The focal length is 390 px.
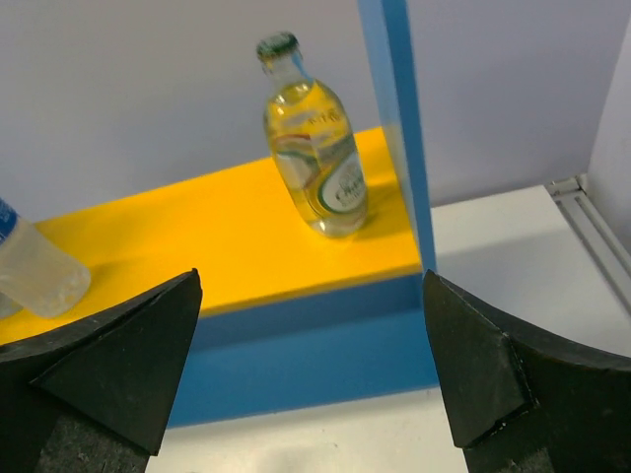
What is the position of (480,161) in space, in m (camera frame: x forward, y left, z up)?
(0.642, -0.261, 0.122)

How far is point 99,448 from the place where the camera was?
86 mm

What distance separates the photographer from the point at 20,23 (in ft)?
1.544

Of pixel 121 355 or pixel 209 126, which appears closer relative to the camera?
pixel 121 355

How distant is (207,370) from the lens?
608 millimetres

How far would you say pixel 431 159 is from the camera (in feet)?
2.099

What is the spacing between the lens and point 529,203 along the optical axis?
65.4cm

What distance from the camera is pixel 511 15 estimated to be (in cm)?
47.8

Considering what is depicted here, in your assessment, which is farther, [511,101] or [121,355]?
[511,101]

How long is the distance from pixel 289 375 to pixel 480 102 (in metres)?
0.488

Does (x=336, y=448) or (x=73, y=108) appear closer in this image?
(x=336, y=448)

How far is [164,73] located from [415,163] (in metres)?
0.432

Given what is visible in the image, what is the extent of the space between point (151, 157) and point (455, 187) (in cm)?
51.4

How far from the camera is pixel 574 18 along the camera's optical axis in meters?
0.482

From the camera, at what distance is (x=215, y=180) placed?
0.465 meters

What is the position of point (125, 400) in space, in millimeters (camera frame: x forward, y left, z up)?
(96, 49, -41)

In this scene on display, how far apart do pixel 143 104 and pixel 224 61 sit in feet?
0.464

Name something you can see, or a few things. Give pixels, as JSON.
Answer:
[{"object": "blue side panel", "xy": [393, 118]}]
